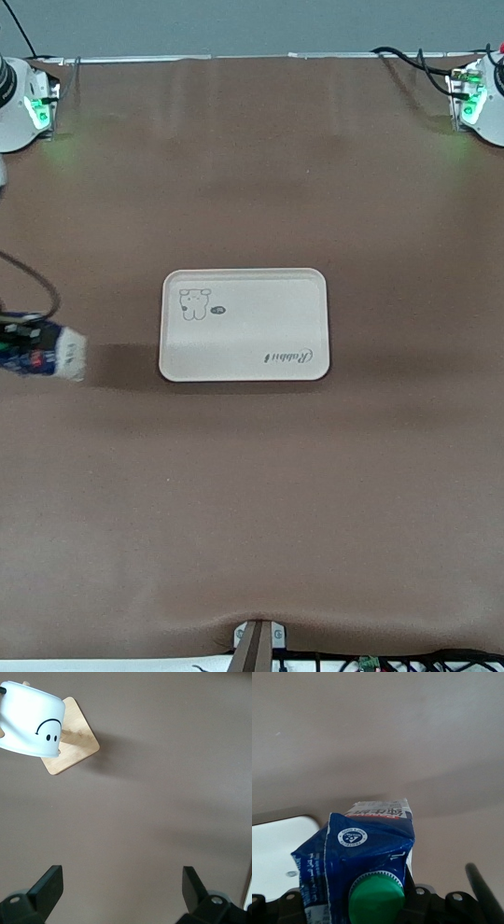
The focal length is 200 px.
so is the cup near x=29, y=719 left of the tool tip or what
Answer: yes
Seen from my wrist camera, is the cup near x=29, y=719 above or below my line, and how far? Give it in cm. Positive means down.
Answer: -16
